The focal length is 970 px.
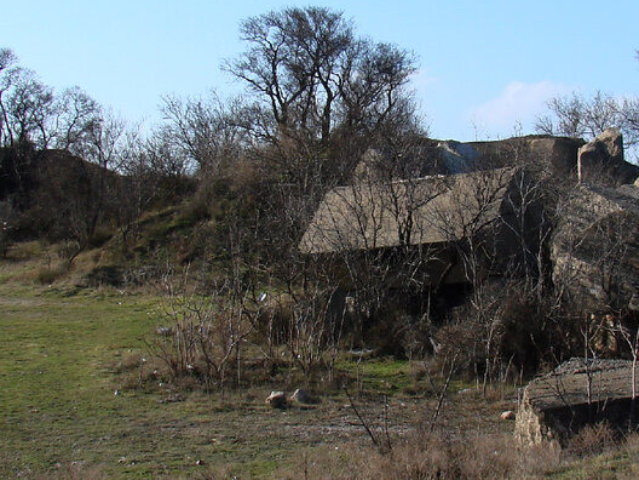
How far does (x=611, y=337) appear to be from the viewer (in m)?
11.9

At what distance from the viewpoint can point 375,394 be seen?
10.6 meters

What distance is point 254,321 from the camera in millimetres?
13296

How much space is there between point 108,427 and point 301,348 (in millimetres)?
3754

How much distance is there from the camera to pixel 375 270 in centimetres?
1323

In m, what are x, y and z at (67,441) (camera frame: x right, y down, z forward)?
(-2.14, 1.72, 8.35)

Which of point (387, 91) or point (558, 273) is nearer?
point (558, 273)

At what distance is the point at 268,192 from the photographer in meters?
23.1

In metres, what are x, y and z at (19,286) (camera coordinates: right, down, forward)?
(-6.84, 1.07, 22.48)

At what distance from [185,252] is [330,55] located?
1466 centimetres

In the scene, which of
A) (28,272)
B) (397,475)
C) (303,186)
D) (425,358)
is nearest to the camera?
(397,475)

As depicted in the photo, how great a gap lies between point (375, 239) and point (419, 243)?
2.02ft

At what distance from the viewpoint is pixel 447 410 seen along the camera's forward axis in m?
9.46

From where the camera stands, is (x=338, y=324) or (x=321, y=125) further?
(x=321, y=125)

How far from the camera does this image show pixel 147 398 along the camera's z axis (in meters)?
10.5

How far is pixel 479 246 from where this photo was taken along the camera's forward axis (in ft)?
43.2

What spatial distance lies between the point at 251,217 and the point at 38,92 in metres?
25.5

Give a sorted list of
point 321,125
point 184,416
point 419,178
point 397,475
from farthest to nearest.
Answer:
point 321,125
point 419,178
point 184,416
point 397,475

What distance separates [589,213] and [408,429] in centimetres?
616

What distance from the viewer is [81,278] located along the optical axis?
74.7 ft

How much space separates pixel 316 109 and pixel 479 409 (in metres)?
25.4

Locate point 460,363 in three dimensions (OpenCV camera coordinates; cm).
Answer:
(167, 145, 1136)

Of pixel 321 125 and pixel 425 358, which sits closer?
pixel 425 358
